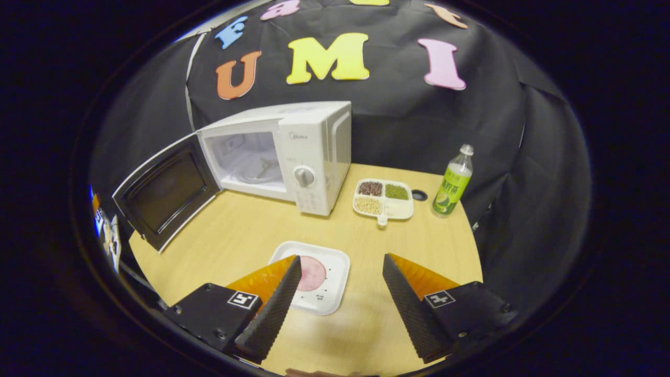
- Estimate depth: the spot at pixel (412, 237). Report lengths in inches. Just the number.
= 13.2
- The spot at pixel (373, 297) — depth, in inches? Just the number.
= 9.0
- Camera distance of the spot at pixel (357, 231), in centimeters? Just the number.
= 36.2
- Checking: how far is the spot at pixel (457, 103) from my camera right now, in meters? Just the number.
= 0.366
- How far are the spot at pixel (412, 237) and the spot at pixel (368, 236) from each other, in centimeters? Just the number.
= 10.1
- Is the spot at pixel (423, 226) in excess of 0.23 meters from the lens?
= yes
